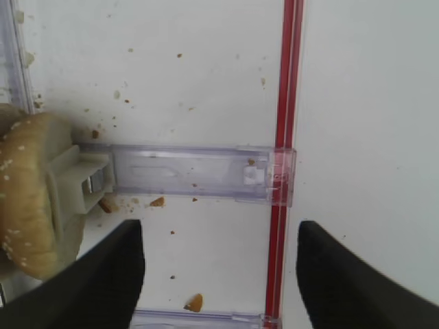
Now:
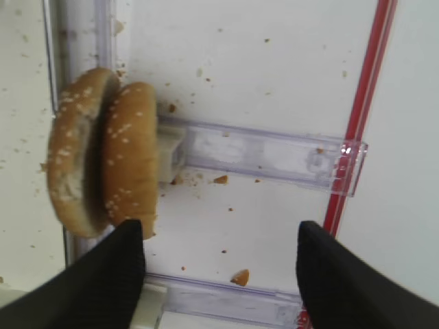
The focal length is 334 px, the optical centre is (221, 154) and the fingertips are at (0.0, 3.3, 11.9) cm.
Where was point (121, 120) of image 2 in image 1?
[3, 157]
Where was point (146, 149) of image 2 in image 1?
[30, 185]
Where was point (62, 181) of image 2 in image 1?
out of view
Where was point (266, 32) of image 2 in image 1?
[177, 47]
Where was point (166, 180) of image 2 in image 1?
[81, 212]
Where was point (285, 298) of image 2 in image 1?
[242, 320]
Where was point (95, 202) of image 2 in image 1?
out of view
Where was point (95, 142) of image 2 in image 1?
out of view
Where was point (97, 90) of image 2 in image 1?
out of view
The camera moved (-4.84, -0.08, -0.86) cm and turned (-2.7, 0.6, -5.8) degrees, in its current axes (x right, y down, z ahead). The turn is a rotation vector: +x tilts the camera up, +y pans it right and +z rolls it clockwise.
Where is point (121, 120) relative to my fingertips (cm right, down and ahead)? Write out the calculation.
Same point in image 1: (3, 157)
Lens distortion: small
With the camera's turn undone = (3, 157) rotated by (2.7, -0.6, 5.8) degrees = (-1, 119)
Parallax in x = -1 - 121 = -122 px
Pixels from centre = -1 - 221 = -222 px
Depth = (focal length · move right - pixels from centre · move ahead) / parallax = (334 · (-4.84) - (-222) · (-0.86)) / (-122) = (-1616.56 - 190.92) / (-122) = -1807.48 / (-122) = 14.8 cm
Right of the camera = (x - centre x) · depth / focal length = (121 - 221) · 14.8 / 334 = -4.4 cm
Down from the camera = (y - centre y) · depth / focal length = (120 - 154) · 14.8 / 334 = -1.5 cm
Offset = (right, down, depth) - fingertips = (-4.4, -1.5, 14.8) - (0.0, 3.3, 11.9) = (-4.4, -4.8, 2.9) cm
Would the fingertips close on that exact spot? no
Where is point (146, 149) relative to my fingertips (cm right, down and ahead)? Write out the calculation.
Same point in image 1: (30, 185)
Lens distortion: small
With the camera's turn undone = (30, 185) rotated by (2.7, -0.6, 5.8) degrees = (24, 150)
Parallax in x = 24 - 146 = -122 px
Pixels from centre = 24 - 221 = -197 px
Depth = (focal length · move right - pixels from centre · move ahead) / parallax = (334 · (-4.84) - (-197) · (-0.86)) / (-122) = (-1616.56 - 169.42) / (-122) = -1785.98 / (-122) = 14.6 cm
Right of the camera = (x - centre x) · depth / focal length = (146 - 221) · 14.6 / 334 = -3.3 cm
Down from the camera = (y - centre y) · depth / focal length = (149 - 154) · 14.6 / 334 = -0.2 cm
Offset = (right, down, depth) - fingertips = (-3.3, -0.2, 14.6) - (0.0, 3.3, 11.9) = (-3.3, -3.5, 2.7) cm
Would the fingertips close on that exact spot? no
